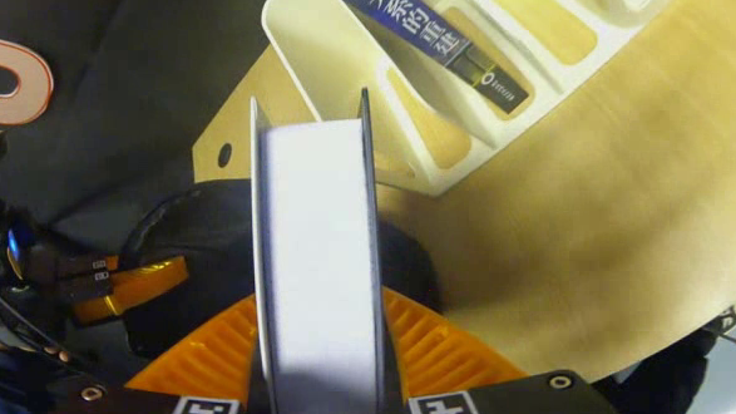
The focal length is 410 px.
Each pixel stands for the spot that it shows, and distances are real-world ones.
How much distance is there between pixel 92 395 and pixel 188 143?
922mm

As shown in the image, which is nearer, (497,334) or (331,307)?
(331,307)

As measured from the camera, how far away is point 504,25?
383 mm

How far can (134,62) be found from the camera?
590 millimetres

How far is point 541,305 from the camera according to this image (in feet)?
1.107

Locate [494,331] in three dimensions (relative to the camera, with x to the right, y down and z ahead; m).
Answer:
(0.125, 0.142, 0.363)

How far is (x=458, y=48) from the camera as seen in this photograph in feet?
0.881

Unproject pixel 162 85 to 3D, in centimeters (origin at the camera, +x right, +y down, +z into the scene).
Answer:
(-40.6, -26.1, 68.0)

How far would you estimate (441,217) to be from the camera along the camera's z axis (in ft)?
1.387

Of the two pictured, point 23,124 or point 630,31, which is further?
point 23,124

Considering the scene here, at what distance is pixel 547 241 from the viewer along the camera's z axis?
0.342 metres

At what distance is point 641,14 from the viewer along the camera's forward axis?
27.2 cm

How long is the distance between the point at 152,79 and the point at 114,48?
11.8 centimetres

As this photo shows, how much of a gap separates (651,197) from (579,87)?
136mm

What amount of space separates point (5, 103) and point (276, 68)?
564 millimetres

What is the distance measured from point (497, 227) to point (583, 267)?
100 millimetres

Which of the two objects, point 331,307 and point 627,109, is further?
point 627,109

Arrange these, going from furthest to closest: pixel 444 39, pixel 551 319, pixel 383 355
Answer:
pixel 551 319
pixel 444 39
pixel 383 355

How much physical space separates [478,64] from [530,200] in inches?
5.97

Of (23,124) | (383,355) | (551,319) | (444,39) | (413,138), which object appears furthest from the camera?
(23,124)

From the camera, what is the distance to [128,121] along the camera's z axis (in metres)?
0.723

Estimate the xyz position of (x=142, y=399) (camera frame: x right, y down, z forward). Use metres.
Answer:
(-0.047, 0.053, 0.070)

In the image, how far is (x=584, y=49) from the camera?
12.67 inches
